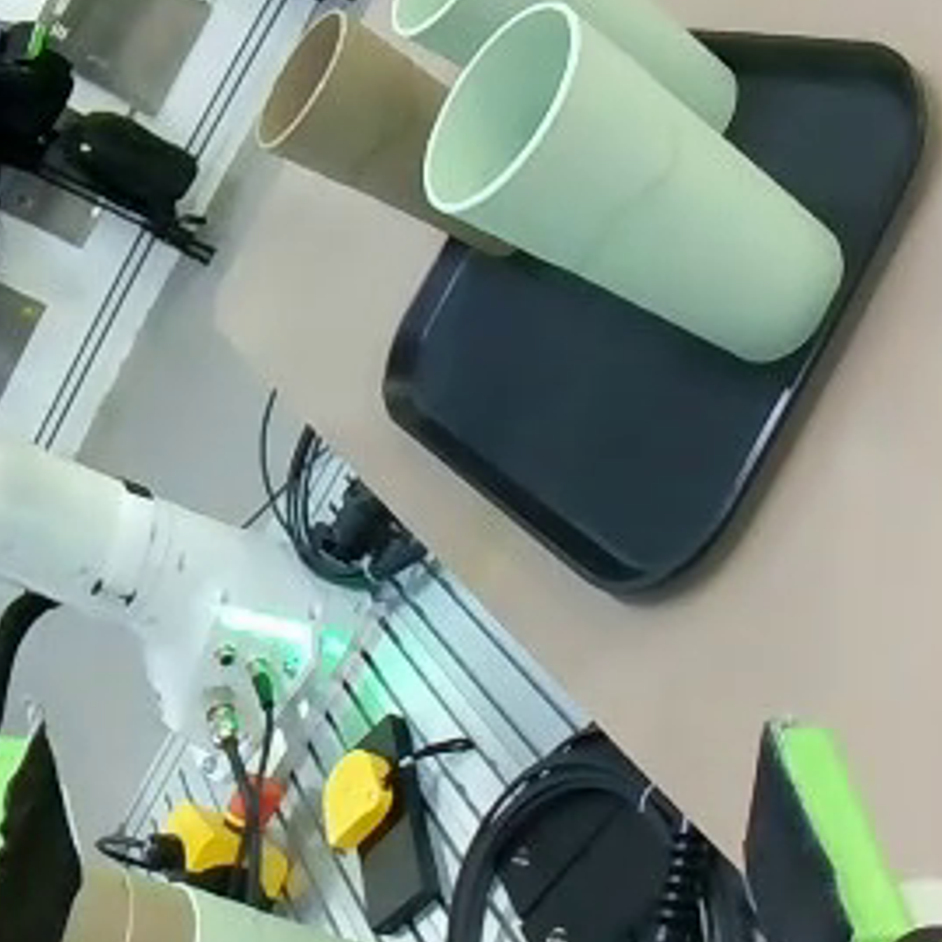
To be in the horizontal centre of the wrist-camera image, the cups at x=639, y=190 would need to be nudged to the left.
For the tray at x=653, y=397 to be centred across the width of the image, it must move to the left.
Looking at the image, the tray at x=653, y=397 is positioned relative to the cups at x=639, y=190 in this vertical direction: down.
